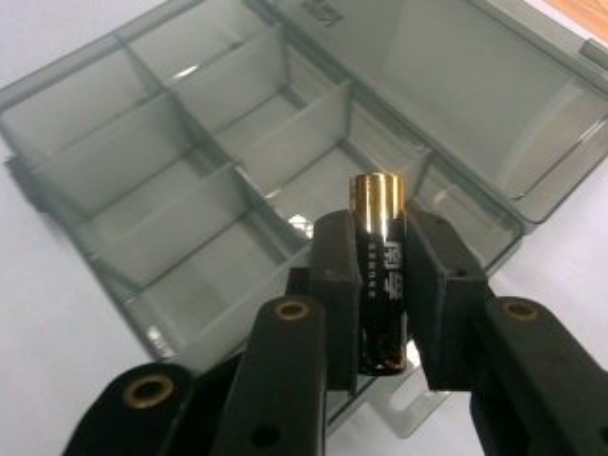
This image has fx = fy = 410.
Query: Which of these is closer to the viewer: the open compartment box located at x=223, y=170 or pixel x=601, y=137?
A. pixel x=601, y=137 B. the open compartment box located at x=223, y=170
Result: B. the open compartment box located at x=223, y=170
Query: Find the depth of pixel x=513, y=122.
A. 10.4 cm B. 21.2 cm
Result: B. 21.2 cm
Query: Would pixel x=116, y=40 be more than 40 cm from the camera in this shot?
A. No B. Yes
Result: A. No
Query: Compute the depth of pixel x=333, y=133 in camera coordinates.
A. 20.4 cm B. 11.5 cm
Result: A. 20.4 cm
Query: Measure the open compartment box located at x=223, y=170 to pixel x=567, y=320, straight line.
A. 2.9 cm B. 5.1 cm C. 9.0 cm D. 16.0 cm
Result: D. 16.0 cm
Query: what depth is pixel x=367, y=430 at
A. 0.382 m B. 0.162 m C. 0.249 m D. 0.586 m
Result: B. 0.162 m
